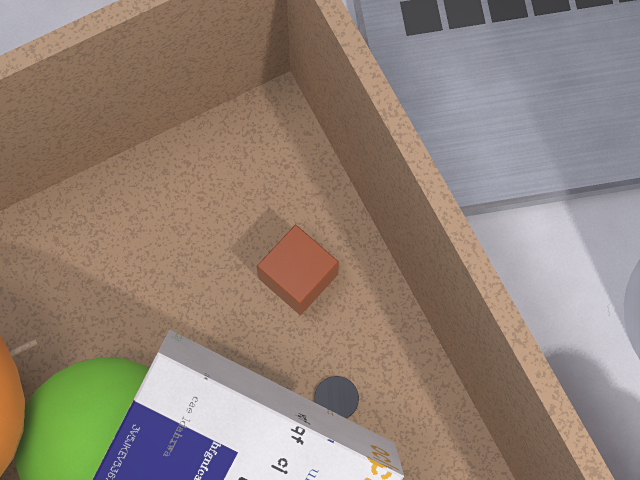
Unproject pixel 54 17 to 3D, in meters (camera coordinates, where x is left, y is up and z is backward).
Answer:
(0.118, 0.099, -0.596)

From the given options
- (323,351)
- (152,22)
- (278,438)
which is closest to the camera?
(278,438)

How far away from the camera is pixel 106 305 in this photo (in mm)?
559

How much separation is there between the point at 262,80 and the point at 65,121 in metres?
0.10

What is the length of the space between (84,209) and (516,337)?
0.22 metres

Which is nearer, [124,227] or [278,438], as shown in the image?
[278,438]

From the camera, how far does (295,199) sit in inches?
22.49

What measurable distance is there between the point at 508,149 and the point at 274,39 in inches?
4.34

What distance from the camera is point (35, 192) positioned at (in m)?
0.57

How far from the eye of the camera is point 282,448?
0.43 metres

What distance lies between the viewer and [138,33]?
48.0 cm

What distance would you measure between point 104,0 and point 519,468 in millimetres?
274

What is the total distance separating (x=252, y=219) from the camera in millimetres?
569

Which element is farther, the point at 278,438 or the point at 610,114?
the point at 610,114

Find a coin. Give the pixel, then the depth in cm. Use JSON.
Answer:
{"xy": [337, 396], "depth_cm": 54.8}

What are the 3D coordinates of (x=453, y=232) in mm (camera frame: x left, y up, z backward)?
(-45, 3, -447)

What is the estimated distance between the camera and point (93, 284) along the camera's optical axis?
1.842ft

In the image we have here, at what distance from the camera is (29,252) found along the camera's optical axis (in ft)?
1.85
